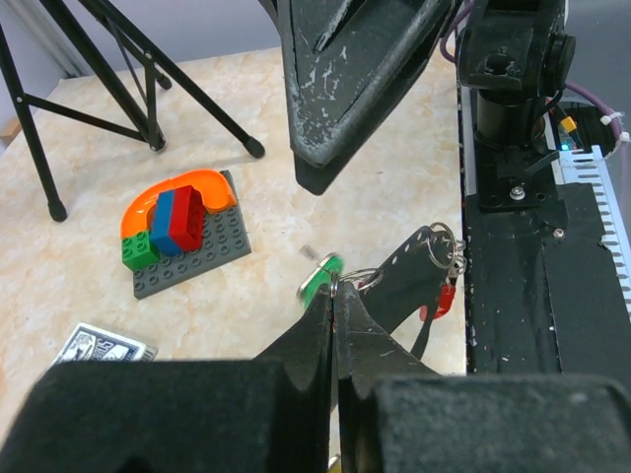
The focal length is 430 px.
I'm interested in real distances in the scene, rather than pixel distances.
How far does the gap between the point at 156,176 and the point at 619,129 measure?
53.1 cm

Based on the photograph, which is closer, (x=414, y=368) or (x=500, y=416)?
(x=500, y=416)

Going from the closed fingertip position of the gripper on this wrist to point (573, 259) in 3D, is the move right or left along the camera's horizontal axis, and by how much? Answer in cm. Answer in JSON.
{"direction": "right", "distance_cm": 20.6}

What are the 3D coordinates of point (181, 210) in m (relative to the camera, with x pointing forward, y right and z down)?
(0.445, -0.137, -0.027)

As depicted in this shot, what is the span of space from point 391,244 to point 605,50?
1.150 ft

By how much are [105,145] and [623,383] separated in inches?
26.61

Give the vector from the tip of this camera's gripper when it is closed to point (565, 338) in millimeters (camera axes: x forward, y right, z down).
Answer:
(160, 180, 57)

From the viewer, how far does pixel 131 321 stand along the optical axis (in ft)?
1.429

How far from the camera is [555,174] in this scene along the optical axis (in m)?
0.395

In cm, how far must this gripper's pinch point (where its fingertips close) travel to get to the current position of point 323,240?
28.0

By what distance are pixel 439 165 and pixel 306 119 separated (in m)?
0.335

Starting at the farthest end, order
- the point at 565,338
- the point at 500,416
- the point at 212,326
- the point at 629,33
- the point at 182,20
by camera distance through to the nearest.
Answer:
the point at 182,20 > the point at 629,33 > the point at 212,326 > the point at 565,338 > the point at 500,416

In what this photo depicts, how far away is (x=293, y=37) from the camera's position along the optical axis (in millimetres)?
141

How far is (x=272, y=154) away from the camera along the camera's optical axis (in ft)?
1.725

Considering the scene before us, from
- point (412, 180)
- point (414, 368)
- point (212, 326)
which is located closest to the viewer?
point (414, 368)

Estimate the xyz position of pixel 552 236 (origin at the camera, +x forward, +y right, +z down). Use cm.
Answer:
(35.7, 20.5, 0.0)

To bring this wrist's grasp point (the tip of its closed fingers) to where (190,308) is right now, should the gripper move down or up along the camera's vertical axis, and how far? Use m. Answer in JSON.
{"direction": "down", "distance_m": 0.052}

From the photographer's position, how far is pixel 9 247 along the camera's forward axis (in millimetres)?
558

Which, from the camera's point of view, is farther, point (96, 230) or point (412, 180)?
point (96, 230)

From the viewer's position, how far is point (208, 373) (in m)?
0.034

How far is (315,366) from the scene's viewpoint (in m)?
0.078

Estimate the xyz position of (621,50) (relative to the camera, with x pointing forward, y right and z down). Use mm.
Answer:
(464, 349, -212)

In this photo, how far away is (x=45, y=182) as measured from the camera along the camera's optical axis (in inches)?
20.59

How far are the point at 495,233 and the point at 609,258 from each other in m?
0.092

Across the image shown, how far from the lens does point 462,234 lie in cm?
39.1

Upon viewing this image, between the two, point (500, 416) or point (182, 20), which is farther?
point (182, 20)

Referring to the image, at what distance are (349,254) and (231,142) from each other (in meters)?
0.250
